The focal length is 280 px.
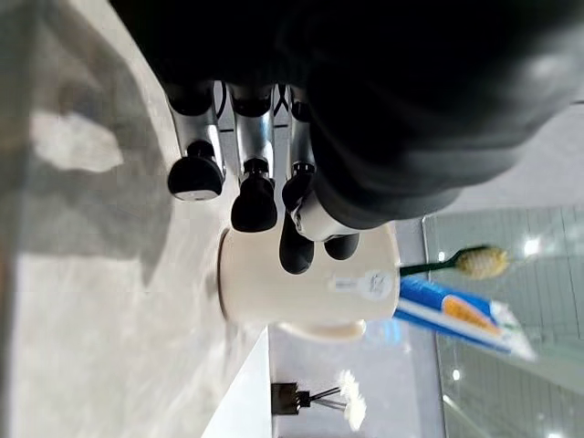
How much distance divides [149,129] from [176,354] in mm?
109

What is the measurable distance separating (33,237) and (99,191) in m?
0.03

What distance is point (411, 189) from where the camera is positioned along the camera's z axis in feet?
0.20

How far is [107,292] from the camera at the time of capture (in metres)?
0.10

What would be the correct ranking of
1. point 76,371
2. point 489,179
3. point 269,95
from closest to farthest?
point 489,179, point 76,371, point 269,95

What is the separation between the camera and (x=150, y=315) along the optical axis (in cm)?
12.5

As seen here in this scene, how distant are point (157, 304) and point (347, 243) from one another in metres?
0.09

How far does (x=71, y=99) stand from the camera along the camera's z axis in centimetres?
9.3

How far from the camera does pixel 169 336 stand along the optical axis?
0.14 m

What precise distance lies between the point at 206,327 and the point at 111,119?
125mm

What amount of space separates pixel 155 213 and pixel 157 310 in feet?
0.14

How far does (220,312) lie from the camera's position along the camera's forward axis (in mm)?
209

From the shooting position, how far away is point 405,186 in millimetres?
61

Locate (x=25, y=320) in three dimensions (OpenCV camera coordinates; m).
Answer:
(-0.073, 0.023, 0.076)

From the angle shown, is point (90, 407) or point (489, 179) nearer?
point (489, 179)

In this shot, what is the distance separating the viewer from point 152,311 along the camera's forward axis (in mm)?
127

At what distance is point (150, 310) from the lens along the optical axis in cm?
12.6

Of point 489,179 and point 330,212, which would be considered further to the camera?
point 330,212

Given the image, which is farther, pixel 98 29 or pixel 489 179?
pixel 98 29

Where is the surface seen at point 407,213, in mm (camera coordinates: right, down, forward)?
(29, -6, 74)

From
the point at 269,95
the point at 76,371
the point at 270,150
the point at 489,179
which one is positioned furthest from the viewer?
the point at 270,150

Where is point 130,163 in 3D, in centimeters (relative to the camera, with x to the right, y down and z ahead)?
(-6.9, -2.9, 11.8)

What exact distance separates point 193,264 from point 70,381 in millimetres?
83
